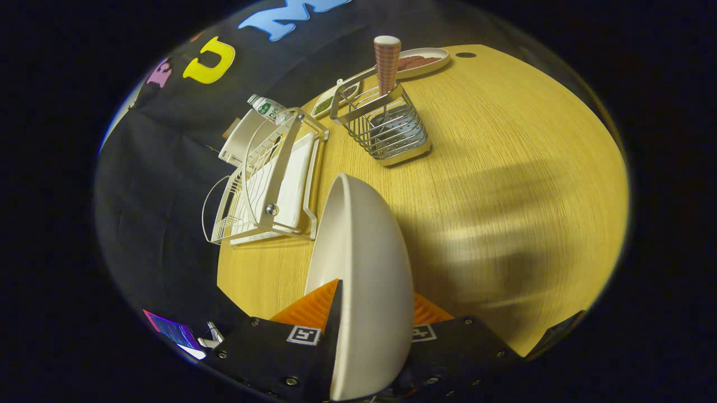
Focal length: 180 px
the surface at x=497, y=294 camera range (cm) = 11
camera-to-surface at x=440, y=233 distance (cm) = 16
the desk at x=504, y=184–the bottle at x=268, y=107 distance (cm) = 54
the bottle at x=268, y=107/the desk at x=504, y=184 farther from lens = bottle
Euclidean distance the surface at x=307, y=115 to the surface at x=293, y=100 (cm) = 44
